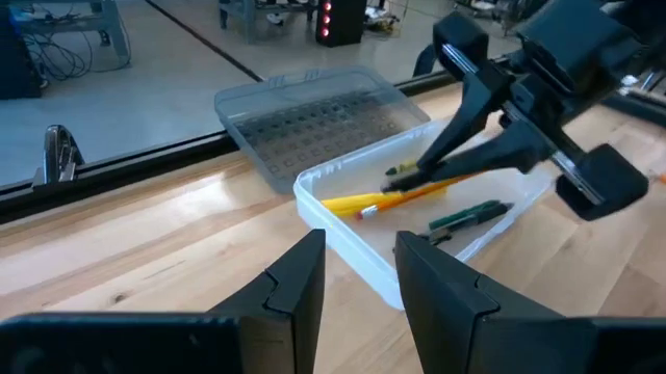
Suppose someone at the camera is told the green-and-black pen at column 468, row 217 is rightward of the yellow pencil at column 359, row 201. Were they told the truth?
Yes.
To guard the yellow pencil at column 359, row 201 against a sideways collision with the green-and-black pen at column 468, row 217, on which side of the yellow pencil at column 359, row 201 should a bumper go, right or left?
Right.
